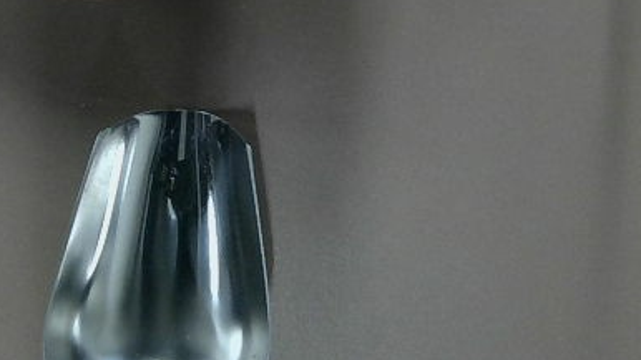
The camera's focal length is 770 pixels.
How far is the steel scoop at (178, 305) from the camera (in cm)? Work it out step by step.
Real span ≈ 9.4 cm
Edge pixels: (50, 305), (268, 305)
Span in pixels = 268 − 50 = 218 px
Depth = focal length × real span ÷ span in pixels = 770 × 9.4 ÷ 218 = 33.2 cm
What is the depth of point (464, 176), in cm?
35.6
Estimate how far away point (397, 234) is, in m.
0.358
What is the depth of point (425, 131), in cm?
35.6
